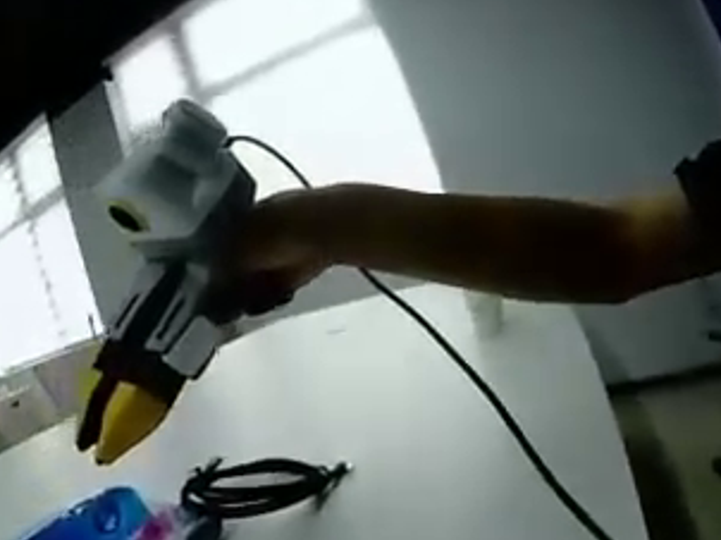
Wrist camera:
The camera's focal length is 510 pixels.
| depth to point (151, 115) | 2.89 meters. |
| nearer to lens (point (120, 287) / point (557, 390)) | Point (557, 390). |
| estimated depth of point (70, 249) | 3.27 meters. |
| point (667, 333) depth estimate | 2.12 meters. |
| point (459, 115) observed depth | 2.32 meters. |
